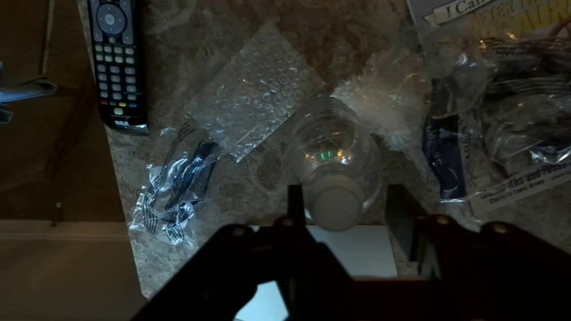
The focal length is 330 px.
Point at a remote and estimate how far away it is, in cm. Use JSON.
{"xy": [117, 67], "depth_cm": 31.8}
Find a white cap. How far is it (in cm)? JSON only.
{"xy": [337, 208], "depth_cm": 16.4}
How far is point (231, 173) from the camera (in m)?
0.378
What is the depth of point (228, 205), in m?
0.393
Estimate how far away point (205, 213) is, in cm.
39.8
